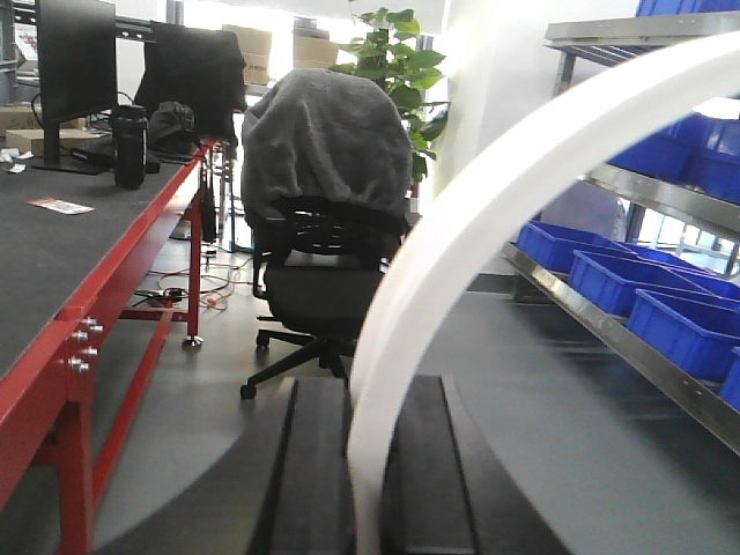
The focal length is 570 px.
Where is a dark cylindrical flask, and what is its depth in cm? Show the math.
Position in the image: (130, 118)
Endpoints: (129, 105), (129, 187)
Apparent size = 187 - 105 = 82 px
Physical size ≈ 20.6 cm
Distance = focal length · physical size / apparent size = 570 · 20.6 / 82 = 143.2 cm
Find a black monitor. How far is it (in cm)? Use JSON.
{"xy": [75, 29], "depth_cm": 147.8}
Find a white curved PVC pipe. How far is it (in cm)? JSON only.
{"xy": [607, 112], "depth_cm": 7.5}
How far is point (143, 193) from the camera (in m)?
1.470
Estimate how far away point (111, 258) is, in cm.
104.5
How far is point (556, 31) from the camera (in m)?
2.488
